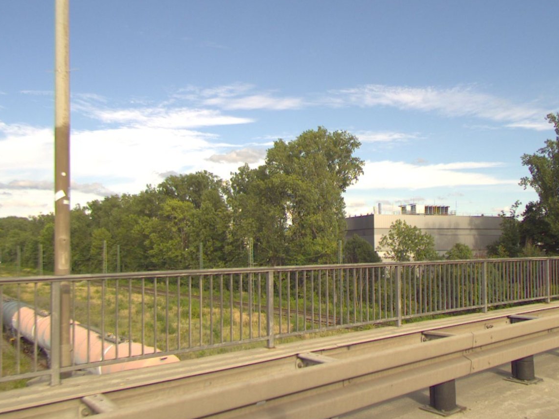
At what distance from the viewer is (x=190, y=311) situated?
219ft

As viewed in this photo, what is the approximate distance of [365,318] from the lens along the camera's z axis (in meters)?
68.2

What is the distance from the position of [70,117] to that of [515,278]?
856 cm

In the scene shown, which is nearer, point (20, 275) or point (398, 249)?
point (20, 275)

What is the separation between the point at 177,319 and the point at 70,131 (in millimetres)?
60319

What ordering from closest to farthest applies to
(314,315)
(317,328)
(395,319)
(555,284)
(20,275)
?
(20,275) → (555,284) → (317,328) → (395,319) → (314,315)

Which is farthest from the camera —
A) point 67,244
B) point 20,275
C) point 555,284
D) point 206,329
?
point 206,329

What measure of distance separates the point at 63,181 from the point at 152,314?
2480 inches

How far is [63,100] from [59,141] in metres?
0.40

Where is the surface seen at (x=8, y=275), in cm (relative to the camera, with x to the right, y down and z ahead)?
(-236, 56, 432)

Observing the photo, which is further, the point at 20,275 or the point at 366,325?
the point at 366,325

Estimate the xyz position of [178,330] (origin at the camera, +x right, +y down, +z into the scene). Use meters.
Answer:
(-11.93, 13.83, 57.36)

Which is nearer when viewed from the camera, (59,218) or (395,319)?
(59,218)

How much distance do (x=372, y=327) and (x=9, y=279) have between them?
5311cm

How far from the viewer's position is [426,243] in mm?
69251

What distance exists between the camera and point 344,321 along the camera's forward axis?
6415cm

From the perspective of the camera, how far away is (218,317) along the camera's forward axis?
61026 millimetres

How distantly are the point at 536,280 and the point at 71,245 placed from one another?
916 cm

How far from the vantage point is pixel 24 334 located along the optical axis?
4632 centimetres

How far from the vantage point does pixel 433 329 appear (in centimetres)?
5933

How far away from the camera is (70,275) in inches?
183

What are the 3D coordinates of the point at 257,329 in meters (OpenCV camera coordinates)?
(-2.45, 13.42, 55.48)

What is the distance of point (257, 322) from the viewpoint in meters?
58.9
